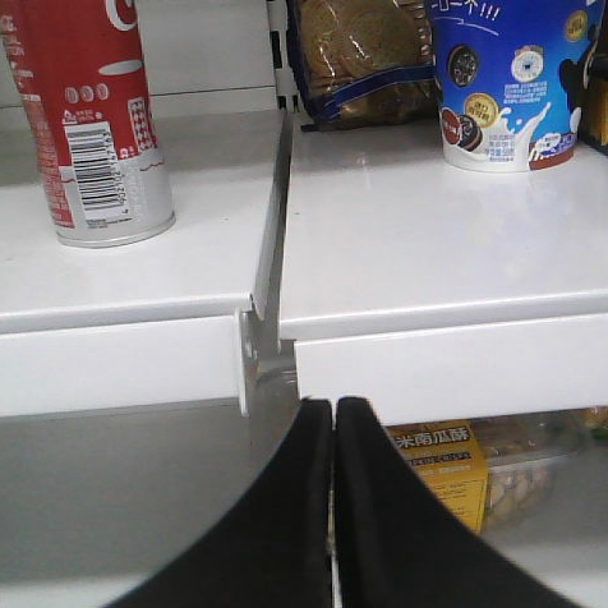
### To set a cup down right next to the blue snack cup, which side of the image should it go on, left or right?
Right.

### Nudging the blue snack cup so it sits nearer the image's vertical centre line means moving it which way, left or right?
Left.

